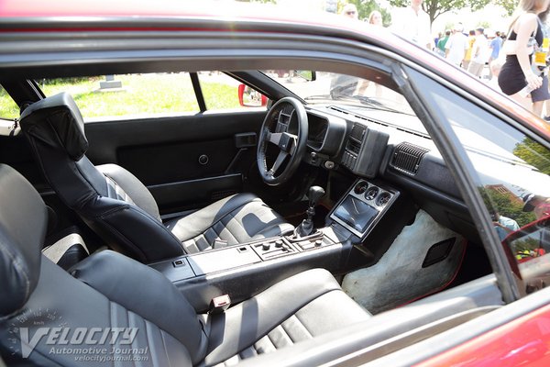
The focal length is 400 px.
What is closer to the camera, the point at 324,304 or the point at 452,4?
the point at 324,304

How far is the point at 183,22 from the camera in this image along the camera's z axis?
76 centimetres

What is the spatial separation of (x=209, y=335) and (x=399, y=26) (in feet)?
16.8

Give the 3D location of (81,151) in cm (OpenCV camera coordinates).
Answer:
(-78, -13, 163)

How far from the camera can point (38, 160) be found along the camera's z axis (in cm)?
158

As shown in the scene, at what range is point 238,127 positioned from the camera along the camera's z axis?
3100 mm

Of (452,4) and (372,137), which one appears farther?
(452,4)

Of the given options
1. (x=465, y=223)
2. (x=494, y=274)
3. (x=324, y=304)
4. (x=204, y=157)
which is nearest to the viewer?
(x=494, y=274)

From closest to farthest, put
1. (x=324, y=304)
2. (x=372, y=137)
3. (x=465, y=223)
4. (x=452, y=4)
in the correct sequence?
(x=324, y=304) < (x=465, y=223) < (x=372, y=137) < (x=452, y=4)

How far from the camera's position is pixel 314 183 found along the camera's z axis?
306 centimetres

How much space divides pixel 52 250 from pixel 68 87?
2.83 feet

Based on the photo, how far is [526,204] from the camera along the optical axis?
1143 mm

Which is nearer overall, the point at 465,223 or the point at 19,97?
the point at 465,223

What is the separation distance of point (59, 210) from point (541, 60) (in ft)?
14.5

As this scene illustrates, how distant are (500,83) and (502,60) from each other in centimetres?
49

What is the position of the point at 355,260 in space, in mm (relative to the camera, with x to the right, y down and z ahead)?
(424, 405, 2141)

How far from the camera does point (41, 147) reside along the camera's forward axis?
1.56 metres

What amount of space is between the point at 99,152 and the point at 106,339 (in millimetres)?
2010

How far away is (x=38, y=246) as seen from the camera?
3.01ft

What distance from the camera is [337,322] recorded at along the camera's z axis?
57.8 inches

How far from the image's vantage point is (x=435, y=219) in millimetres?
2221

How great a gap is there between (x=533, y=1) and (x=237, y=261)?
12.1 feet

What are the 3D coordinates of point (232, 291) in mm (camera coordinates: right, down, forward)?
(-182, 461, 1731)
